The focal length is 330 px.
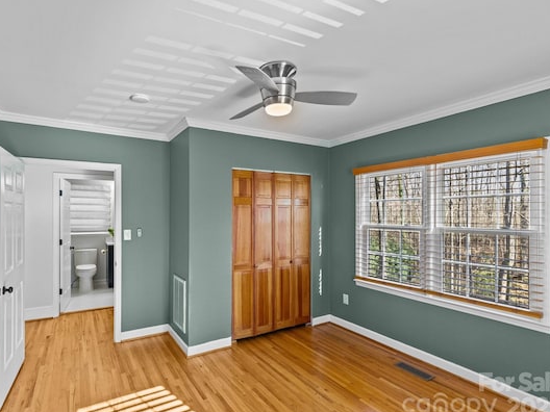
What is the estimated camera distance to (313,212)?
14.6ft

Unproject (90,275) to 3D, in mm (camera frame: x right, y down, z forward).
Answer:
(-3353, 1254, 5682)

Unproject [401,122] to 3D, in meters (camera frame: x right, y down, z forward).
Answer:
(1.34, -0.89, 3.61)

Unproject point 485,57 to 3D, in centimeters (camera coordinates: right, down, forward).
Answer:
(137, -97, 226)

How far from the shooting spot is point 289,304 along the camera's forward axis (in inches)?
166

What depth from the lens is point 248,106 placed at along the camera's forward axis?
309 centimetres

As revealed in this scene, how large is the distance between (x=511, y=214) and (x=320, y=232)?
2.17 metres

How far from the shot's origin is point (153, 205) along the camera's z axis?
4.00 m

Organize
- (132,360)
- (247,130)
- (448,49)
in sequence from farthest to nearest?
(247,130)
(132,360)
(448,49)

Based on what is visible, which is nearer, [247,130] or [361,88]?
[361,88]

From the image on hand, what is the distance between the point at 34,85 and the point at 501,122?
3.84 m

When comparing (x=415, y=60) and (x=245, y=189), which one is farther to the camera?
(x=245, y=189)

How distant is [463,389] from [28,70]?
425cm

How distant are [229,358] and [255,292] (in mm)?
814

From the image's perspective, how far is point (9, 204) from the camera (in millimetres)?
2610

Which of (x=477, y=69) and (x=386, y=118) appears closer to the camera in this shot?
(x=477, y=69)

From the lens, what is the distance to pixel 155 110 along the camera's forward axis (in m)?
3.14

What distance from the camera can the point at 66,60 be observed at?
83.0 inches

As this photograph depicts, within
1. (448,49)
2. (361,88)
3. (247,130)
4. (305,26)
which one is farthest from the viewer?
(247,130)

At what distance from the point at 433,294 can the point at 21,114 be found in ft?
14.9

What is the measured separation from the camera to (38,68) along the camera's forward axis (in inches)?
86.4

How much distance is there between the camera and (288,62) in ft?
7.07

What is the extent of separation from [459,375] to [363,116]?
2.62 meters
